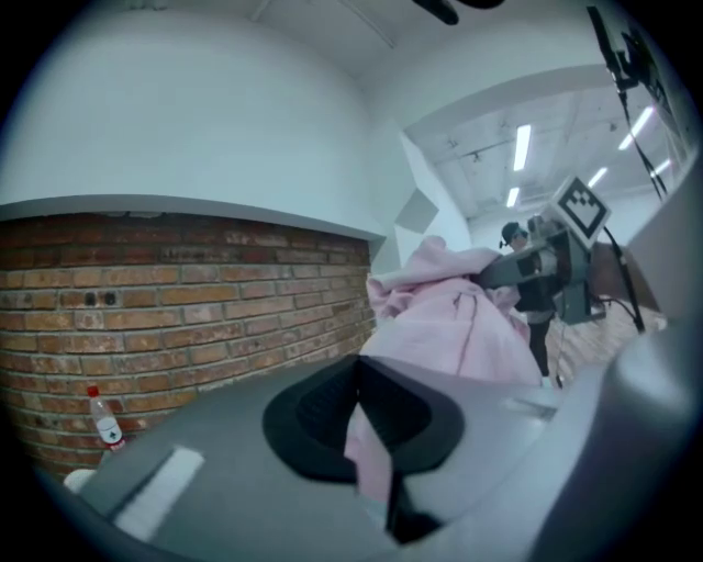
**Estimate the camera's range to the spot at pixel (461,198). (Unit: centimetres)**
The camera is separated from the spot at pixel (461,198) by 349.9 cm.

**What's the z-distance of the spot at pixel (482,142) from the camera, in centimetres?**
The distance from the camera to the spot at pixel (482,142) is 169.3 cm.

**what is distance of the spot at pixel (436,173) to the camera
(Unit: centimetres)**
The distance from the camera to the spot at pixel (436,173) is 250.3 cm.

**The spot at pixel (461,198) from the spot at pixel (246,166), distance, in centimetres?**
distance from the spot at pixel (461,198) to the spot at pixel (246,166) is roughly 463.4 cm

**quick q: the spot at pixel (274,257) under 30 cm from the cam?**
no

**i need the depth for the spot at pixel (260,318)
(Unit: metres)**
Relative to the camera, the spot at pixel (260,318) sits at a depth of 0.496 m.

